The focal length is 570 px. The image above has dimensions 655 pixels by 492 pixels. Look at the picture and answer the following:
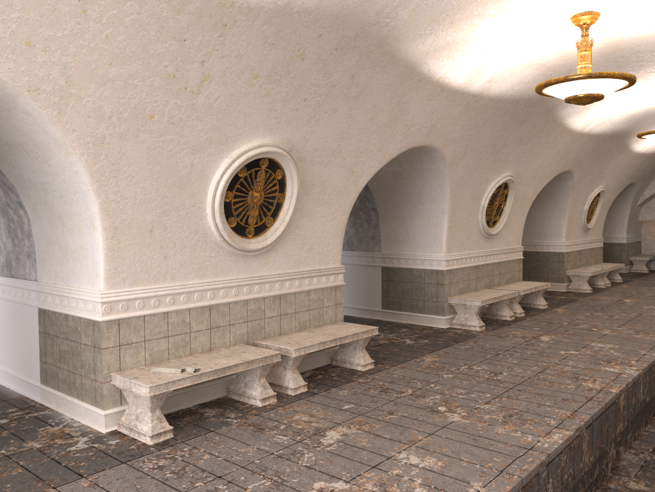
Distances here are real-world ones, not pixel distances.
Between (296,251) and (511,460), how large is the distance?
337 cm

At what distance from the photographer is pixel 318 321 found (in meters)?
7.06

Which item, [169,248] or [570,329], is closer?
[169,248]

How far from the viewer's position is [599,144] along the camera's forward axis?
12.4 meters

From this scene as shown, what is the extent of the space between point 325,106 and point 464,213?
14.7ft

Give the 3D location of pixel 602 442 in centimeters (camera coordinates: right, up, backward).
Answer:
(268, -192, -553)

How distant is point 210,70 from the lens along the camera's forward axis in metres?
4.82

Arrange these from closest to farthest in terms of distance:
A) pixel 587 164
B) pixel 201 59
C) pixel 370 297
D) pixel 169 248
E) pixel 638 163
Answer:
pixel 201 59
pixel 169 248
pixel 370 297
pixel 587 164
pixel 638 163

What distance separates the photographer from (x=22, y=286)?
5.92 metres

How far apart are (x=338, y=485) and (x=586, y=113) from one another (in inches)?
345

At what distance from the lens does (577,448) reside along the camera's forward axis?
16.2 ft

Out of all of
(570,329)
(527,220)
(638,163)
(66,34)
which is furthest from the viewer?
(638,163)

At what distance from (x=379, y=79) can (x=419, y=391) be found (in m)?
3.40

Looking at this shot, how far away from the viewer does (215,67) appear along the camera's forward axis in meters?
4.83

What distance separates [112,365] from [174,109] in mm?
2289

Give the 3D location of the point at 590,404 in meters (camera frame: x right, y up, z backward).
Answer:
(2.57, -1.55, -5.55)

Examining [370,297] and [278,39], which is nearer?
[278,39]

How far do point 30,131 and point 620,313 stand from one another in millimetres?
10328

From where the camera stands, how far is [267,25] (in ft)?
15.6

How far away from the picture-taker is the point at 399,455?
4.40 meters

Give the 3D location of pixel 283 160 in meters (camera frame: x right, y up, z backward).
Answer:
(-0.47, 0.90, -6.00)

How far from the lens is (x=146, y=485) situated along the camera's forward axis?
3933mm

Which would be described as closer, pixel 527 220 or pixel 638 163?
pixel 527 220
